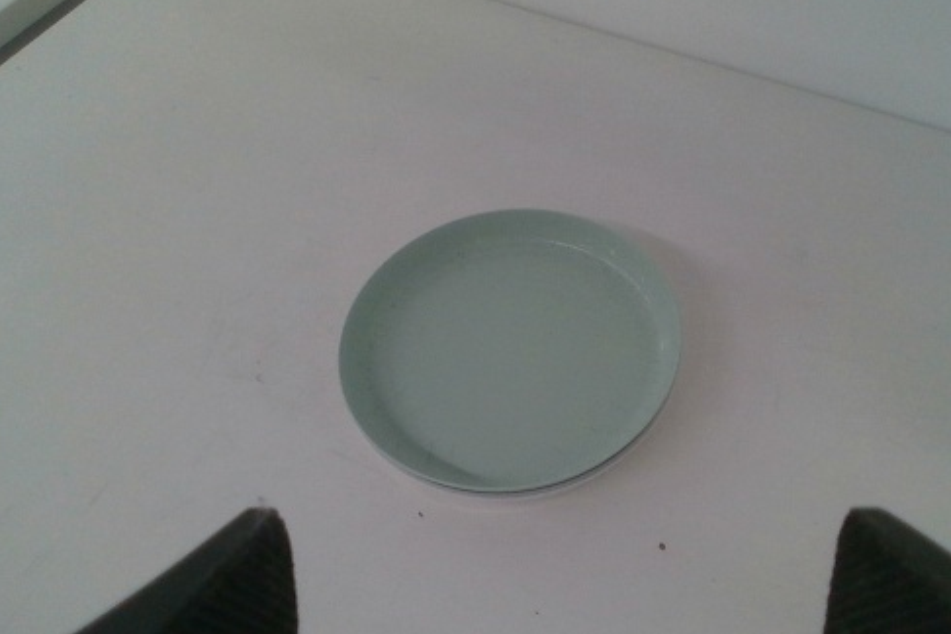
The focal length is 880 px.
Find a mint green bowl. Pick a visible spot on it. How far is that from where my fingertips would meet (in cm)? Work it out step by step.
Where the fingertips would meet: at (564, 576), depth ≈ 11.9 cm
Mint green bowl: at (511, 333), depth ≈ 50.3 cm
Ahead = object depth - fingertip depth = 50.3 - 11.9 = 38.4 cm
Right of the fingertips ≈ -0.9 cm
Down from the fingertips ≈ -3.6 cm
Straight-line distance = √(ahead² + right² + down²) = √(38.4² + (-0.9)² + (-3.6)²) = 38.6 cm
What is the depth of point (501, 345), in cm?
49.9
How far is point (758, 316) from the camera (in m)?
0.50
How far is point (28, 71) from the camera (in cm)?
68.5
